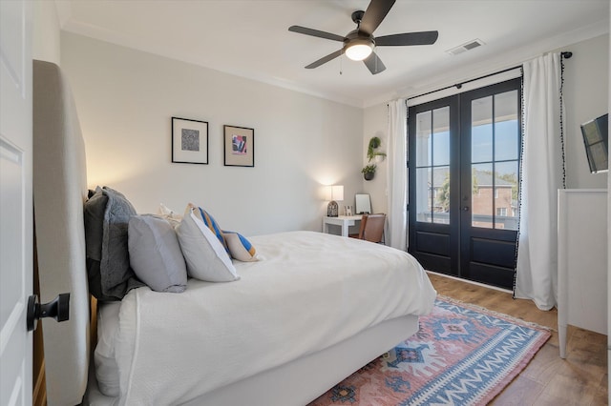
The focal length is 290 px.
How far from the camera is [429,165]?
4.15m

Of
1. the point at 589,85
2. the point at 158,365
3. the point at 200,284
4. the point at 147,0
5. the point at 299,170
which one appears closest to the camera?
the point at 158,365

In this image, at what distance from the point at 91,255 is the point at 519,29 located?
3.86 meters

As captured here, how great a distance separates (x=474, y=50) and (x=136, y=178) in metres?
3.91

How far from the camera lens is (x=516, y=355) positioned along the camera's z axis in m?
2.04

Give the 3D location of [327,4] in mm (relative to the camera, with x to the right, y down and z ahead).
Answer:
(187, -1656, 2400)

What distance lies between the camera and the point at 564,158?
2.93m

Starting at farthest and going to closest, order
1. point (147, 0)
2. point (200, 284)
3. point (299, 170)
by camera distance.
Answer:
point (299, 170) → point (147, 0) → point (200, 284)

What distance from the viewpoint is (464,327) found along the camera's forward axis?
2.44 metres

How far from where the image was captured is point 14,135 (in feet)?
1.76

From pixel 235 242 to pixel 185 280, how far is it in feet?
1.77

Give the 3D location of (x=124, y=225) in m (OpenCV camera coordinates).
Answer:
(-0.83, 0.10, 1.32)

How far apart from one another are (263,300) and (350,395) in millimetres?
843

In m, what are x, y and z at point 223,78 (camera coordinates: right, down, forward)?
(-1.00, -1.52, 3.53)

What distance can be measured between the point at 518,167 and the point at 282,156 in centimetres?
286

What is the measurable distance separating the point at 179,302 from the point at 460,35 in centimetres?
339

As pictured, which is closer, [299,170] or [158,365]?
[158,365]

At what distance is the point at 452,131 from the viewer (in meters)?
3.83

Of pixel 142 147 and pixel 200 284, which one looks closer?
pixel 200 284

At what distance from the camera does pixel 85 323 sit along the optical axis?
1.04 metres

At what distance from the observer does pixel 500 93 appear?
3434 mm

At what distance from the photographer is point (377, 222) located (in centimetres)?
406

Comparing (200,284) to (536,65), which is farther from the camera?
(536,65)
